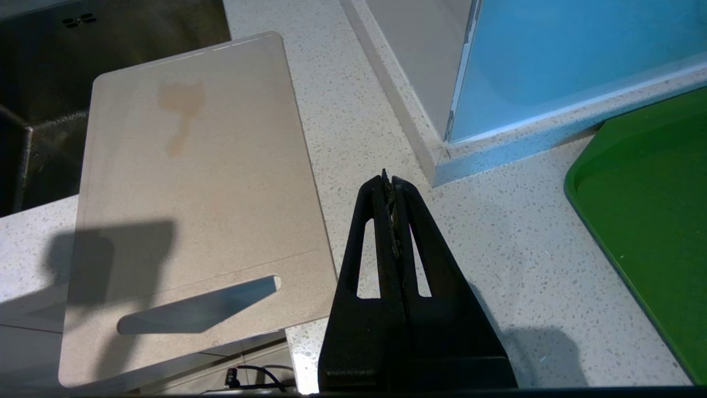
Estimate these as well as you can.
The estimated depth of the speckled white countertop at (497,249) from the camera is 12.5 in.
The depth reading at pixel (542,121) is 12.6 in.
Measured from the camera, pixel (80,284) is 13.6 in away.
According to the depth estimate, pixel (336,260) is 13.0 in from the camera.
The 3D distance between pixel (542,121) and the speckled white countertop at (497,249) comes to 4.8 in.
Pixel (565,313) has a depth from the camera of 11.4 in.
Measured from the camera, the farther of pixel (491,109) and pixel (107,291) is pixel (107,291).
